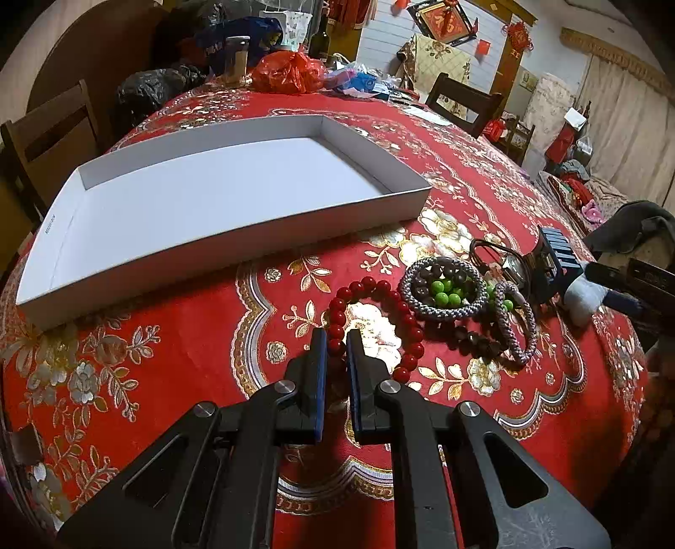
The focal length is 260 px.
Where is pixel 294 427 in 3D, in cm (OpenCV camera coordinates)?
(-1.2, 4.5, 6.7)

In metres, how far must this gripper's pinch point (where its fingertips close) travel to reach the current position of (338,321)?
0.015

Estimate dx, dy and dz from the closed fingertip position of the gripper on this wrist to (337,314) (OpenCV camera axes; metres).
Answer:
(0.002, -0.013, 0.014)

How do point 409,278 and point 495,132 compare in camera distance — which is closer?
point 409,278

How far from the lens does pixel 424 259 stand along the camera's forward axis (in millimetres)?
176

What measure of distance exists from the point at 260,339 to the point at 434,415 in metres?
0.094

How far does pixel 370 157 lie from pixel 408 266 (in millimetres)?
147

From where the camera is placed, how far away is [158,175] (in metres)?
0.221

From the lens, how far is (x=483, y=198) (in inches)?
11.89

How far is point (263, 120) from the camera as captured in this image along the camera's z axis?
0.274 m

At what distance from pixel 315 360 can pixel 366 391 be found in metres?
0.024

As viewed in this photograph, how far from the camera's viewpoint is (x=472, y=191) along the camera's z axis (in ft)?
1.010

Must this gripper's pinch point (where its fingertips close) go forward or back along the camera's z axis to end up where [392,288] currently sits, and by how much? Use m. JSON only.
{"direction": "forward", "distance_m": 0.038}

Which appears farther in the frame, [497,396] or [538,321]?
[538,321]

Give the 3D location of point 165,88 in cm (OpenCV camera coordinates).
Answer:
(-56.2, -62.3, 55.6)

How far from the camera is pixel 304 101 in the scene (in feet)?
1.664

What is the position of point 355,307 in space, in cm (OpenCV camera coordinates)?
(1.3, 1.9, 15.4)

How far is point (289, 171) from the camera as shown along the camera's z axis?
0.248 m

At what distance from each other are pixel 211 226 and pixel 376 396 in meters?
0.166

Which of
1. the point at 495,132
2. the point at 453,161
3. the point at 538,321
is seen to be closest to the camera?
the point at 538,321

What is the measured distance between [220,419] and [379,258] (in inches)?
5.85

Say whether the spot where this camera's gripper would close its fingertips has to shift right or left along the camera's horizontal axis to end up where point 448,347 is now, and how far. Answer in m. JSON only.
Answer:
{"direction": "right", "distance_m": 0.071}

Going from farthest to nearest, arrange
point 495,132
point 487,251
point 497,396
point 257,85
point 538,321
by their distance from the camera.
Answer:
point 495,132 → point 257,85 → point 487,251 → point 538,321 → point 497,396

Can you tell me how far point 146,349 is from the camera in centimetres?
11.2

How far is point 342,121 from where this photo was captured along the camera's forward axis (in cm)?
41.6

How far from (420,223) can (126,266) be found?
0.228 meters

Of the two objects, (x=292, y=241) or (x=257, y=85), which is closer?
(x=292, y=241)
